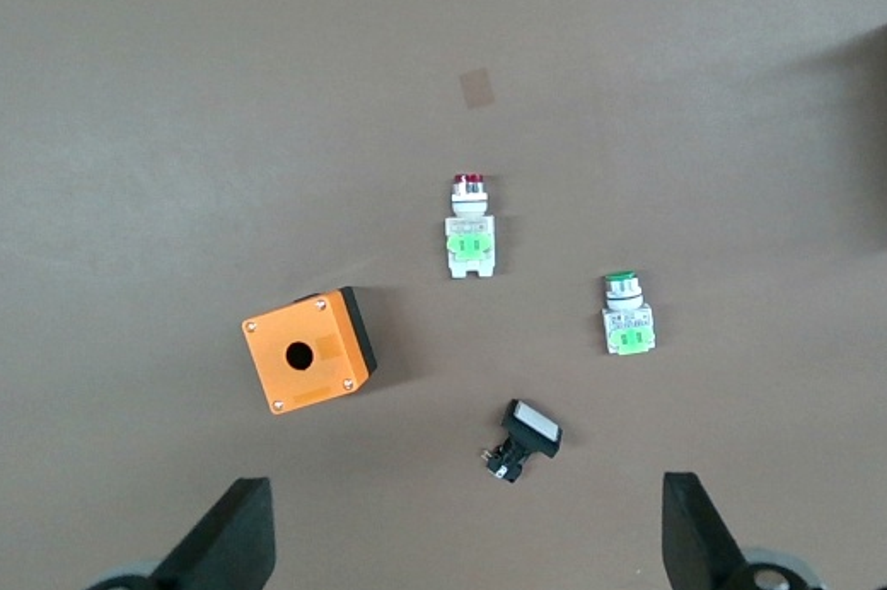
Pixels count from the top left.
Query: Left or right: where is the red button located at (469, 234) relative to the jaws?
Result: Hmm, left.
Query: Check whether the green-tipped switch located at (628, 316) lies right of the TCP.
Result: yes
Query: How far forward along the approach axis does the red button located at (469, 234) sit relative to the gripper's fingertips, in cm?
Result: 36.5 centimeters or so.
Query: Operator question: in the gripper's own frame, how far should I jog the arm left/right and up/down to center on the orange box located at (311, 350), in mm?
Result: Shift 146 millimeters left and 52 millimeters down.
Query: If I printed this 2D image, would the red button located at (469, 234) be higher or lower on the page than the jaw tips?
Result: The red button located at (469, 234) is higher in the 2D image.
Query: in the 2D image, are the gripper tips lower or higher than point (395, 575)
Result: The gripper tips are higher in the 2D image.
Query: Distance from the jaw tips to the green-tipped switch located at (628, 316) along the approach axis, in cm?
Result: 35.8 centimeters ahead.
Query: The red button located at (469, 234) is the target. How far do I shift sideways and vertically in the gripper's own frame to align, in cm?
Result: It's 2.5 centimeters left and 3.6 centimeters up.
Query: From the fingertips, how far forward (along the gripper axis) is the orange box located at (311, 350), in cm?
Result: 33.9 centimeters or so.
